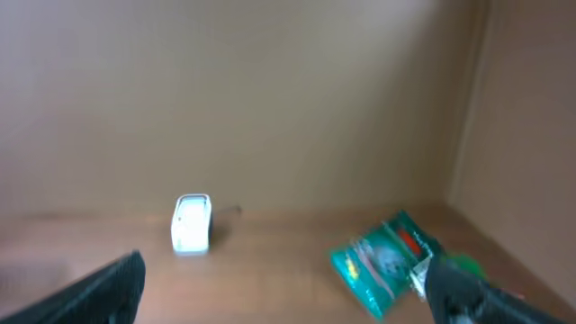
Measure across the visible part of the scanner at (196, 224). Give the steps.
Real size ≈ 10.0 cm
Edge pixels: (171, 224), (211, 224)
Apparent size = 211 − 171 = 40 px
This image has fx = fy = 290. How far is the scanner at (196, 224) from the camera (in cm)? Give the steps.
Distance = focal length × real size / apparent size = 290 × 10.0 / 40 = 72.5 cm
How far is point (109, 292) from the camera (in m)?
0.076
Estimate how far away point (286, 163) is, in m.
0.864
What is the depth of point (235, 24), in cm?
71.8
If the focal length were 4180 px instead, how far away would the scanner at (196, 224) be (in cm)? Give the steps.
Distance = focal length × real size / apparent size = 4180 × 10.0 / 40 = 1045.0 cm
